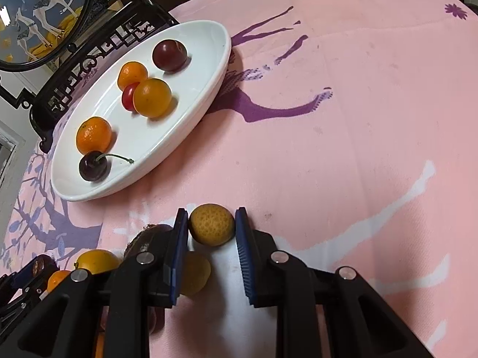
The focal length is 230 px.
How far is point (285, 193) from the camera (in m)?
0.12
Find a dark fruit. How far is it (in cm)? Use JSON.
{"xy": [170, 55], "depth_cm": 22.1}
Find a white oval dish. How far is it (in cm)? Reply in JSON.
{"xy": [209, 45], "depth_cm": 22.0}
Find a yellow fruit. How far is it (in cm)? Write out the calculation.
Pixel: (211, 225)
Edges: (211, 203), (211, 246)
Span in pixels = 246 − 203 = 43 px
Real span ≈ 2.3 cm
Distance from the camera = focal length × real span ÷ span in pixels = 230 × 2.3 ÷ 43 = 12.3 cm
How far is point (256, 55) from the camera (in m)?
0.20
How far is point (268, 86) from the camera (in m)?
0.17
